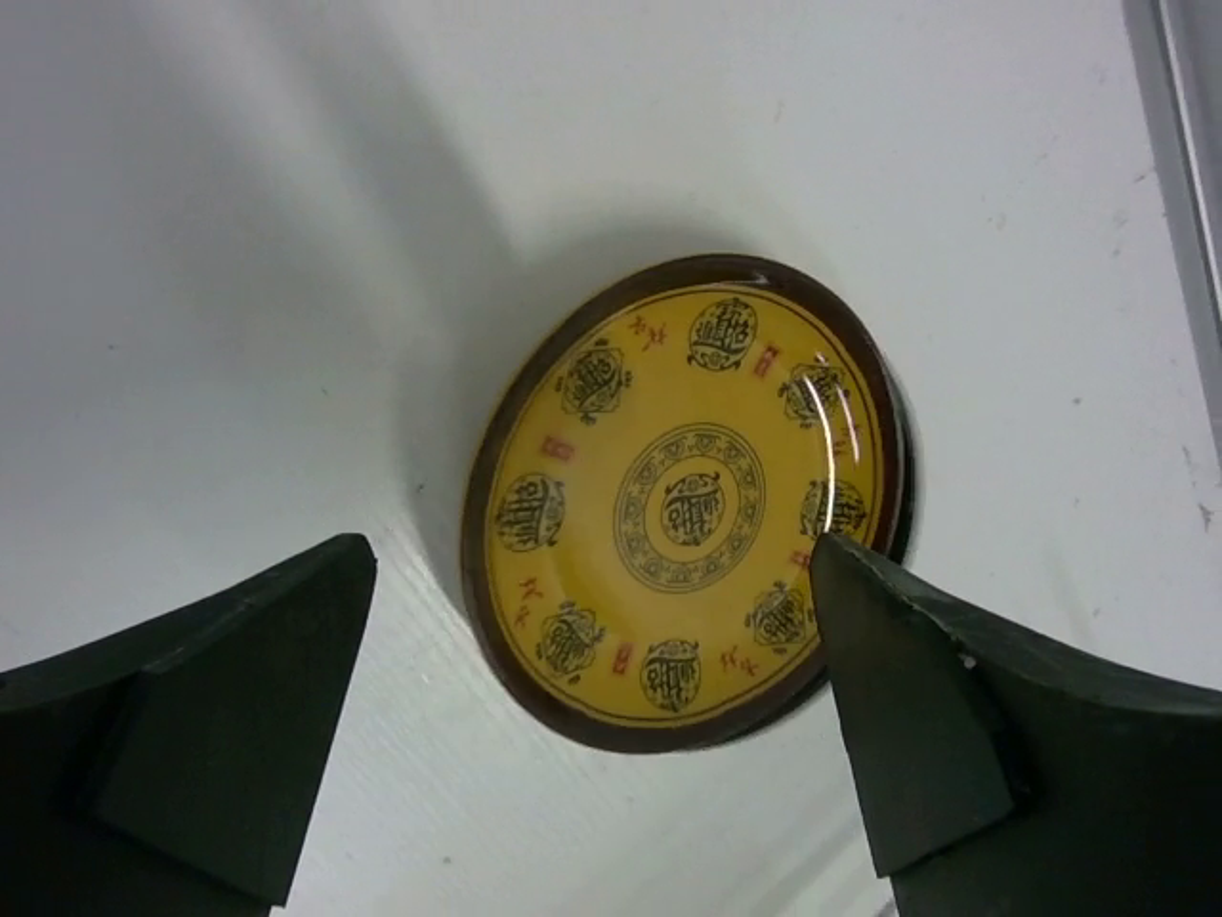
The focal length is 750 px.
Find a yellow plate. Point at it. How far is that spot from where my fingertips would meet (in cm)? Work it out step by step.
Where the fingertips would meet: pixel (584, 550), depth ≈ 14.9 cm
Yellow plate: pixel (707, 421), depth ≈ 22.7 cm
Ahead = object depth − fingertip depth = 22.7 − 14.9 = 7.8 cm
Right of the fingertips ≈ 3.4 cm
Down from the fingertips ≈ -3.1 cm
Distance = √(ahead² + right² + down²) = √(7.8² + 3.4² + (-3.1)²) = 9.1 cm
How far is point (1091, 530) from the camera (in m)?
0.324
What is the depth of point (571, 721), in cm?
21.8
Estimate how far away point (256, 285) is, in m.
0.185
